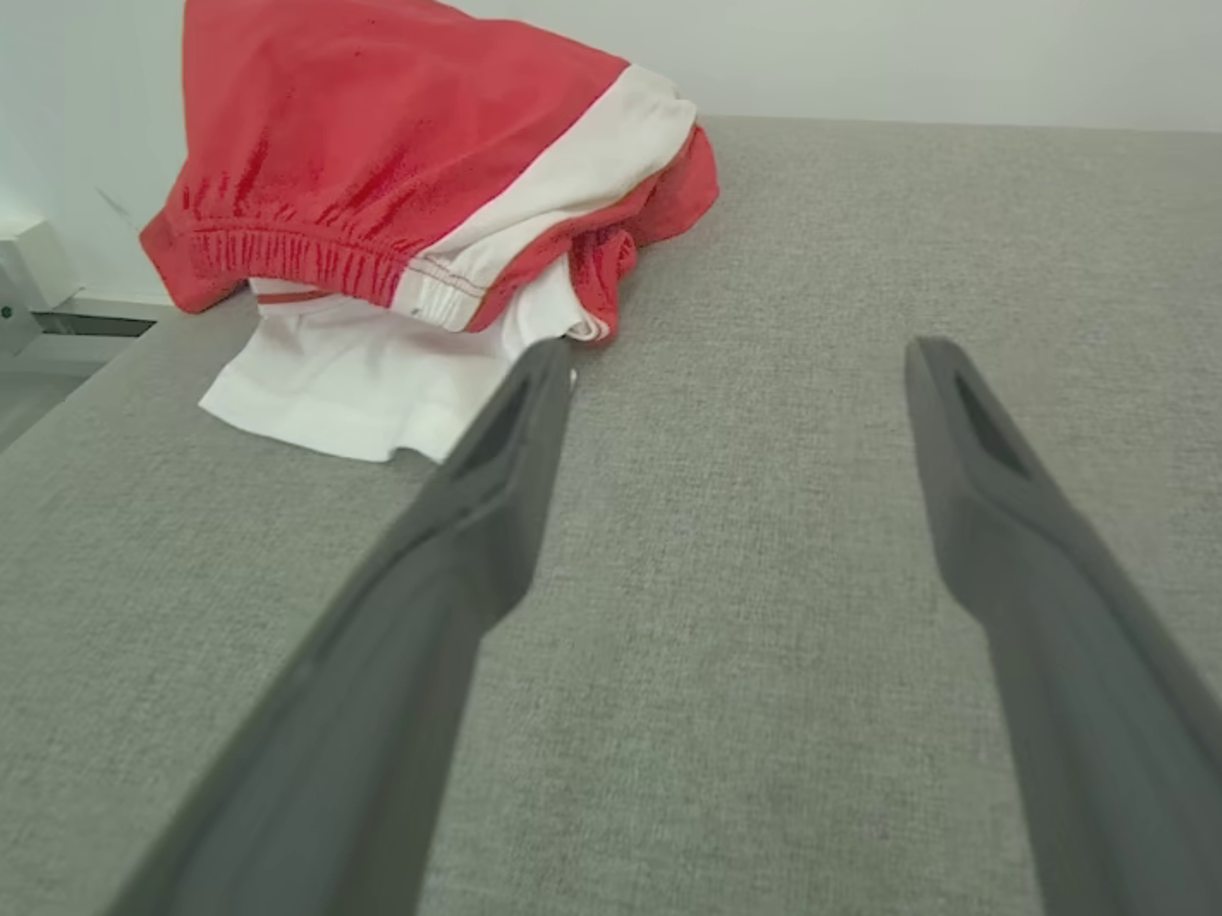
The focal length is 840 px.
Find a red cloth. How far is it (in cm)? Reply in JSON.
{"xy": [430, 148], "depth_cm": 27.2}
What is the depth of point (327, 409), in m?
0.271
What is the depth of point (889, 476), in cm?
24.2
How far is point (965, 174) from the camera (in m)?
0.405
